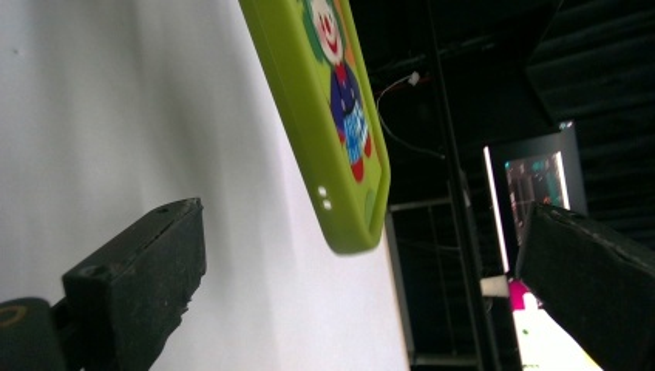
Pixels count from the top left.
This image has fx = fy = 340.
Give the depth of the surface at x=502, y=209 relative to the camera. (in inches) Roughly is fine. Just the number. 52
Depth to the surface at x=595, y=316, please. (in inches) Roughly is fine. Just the number. 3
How much depth separates the surface at x=186, y=127 from the surface at x=379, y=306? (in inches) Roughly is fine. Just the number. 8
Please estimate how far the surface at x=186, y=127 lies from the surface at x=172, y=296. (in inches) Roughly is fine. Just the number. 4
Now find how far the surface at x=638, y=147 is from the surface at x=595, y=316. (in inches) Roughly is fine. Just the number. 72
Camera distance of the surface at x=172, y=296? (in inches) Roughly is fine. Just the number. 3
